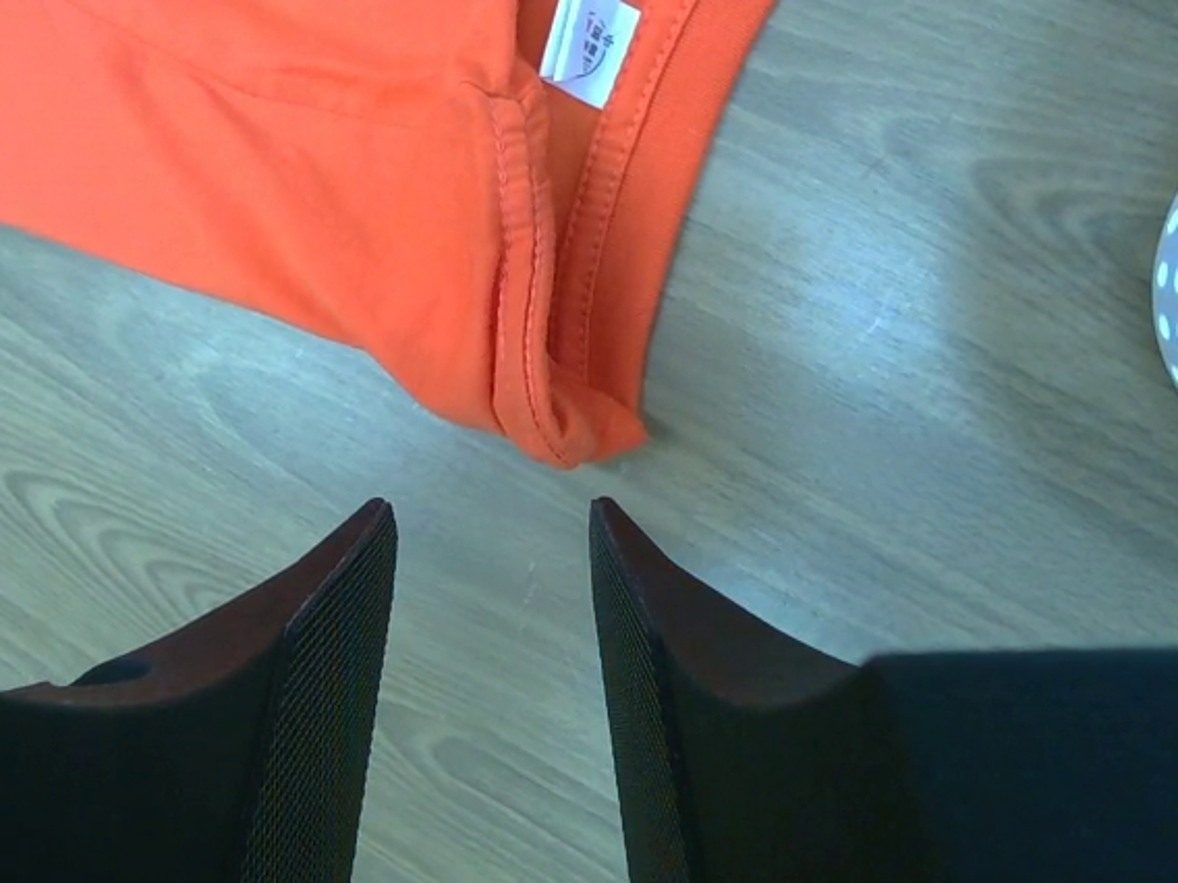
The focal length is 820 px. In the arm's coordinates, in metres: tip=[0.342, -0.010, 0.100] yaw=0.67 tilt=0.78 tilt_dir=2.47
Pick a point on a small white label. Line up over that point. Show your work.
Small white label: pixel (594, 23)
Going straight down, the gripper lands at: (542, 467)
Offset right in the image ~ 0.010 m
Offset up in the image ~ 0.107 m
Image right, in the arm's axes = (cos(yaw), sin(yaw)) = (cos(0.67), sin(0.67)) = (0.784, 0.621)
Image up, in the arm's axes = (-sin(yaw), cos(yaw)) = (-0.621, 0.784)
Move = offset right * image right + offset up * image up = 0.010 * (0.784, 0.621) + 0.107 * (-0.621, 0.784) = (-0.059, 0.090) m
Goal = tip + move = (0.342, -0.010) + (-0.059, 0.090) = (0.283, 0.080) m
Distance to move = sqrt((-0.059)**2 + 0.090**2) = 0.108 m
Lined up before the move (within 0.02 m)? 0.108 >= 0.02, so no
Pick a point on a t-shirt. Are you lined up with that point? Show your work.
T-shirt: pixel (276, 110)
Going straight down, the gripper lands at: (542, 467)
Offset right in the image ~ -0.077 m
Offset up in the image ~ 0.093 m
Image right, in the arm's axes = (cos(yaw), sin(yaw)) = (cos(0.67), sin(0.67)) = (0.784, 0.621)
Image up, in the arm's axes = (-sin(yaw), cos(yaw)) = (-0.621, 0.784)
Move = offset right * image right + offset up * image up = -0.077 * (0.784, 0.621) + 0.093 * (-0.621, 0.784) = (-0.118, 0.025) m
Goal = tip + move = (0.342, -0.010) + (-0.118, 0.025) = (0.224, 0.015) m
Distance to move = sqrt((-0.118)**2 + 0.025**2) = 0.121 m
Lined up (within 0.02 m)? 0.121 >= 0.02, so no
